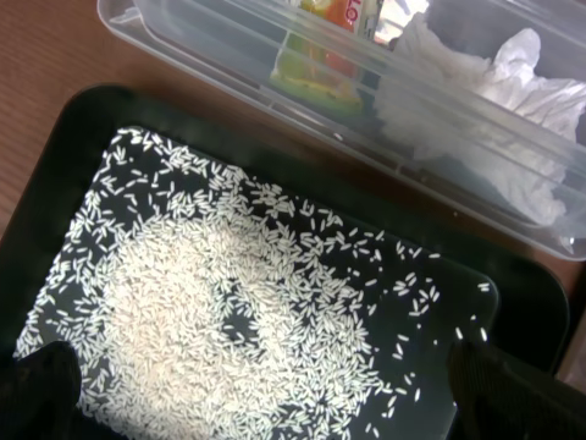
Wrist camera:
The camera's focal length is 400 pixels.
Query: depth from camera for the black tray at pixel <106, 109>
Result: It's roughly 22 centimetres from the lens.
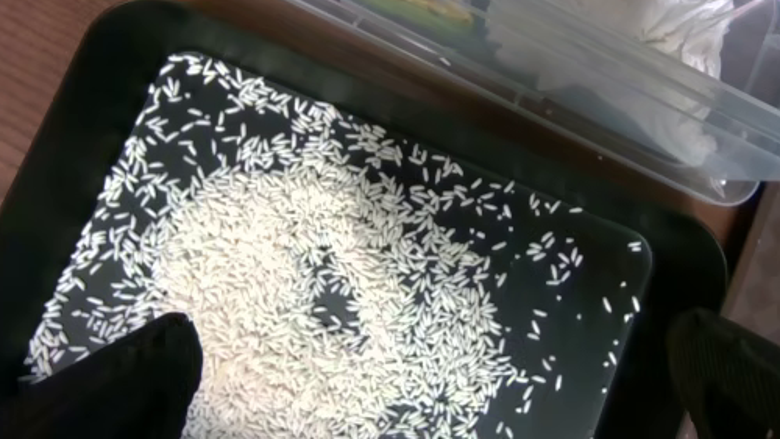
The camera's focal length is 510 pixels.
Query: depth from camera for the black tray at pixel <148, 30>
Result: It's roughly 21 centimetres from the lens.
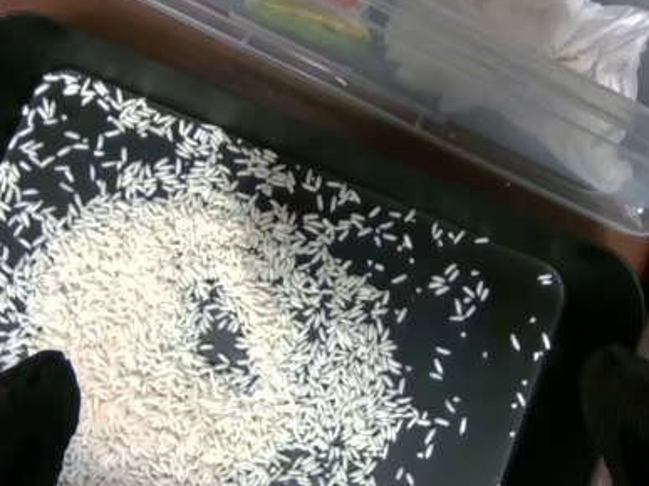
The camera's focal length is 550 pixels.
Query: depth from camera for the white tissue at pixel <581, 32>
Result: It's roughly 22 centimetres from the lens.
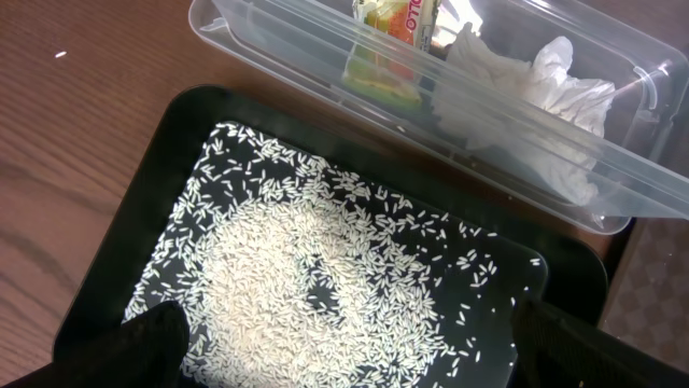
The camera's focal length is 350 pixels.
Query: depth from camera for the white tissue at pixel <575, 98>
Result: It's roughly 21 centimetres from the lens.
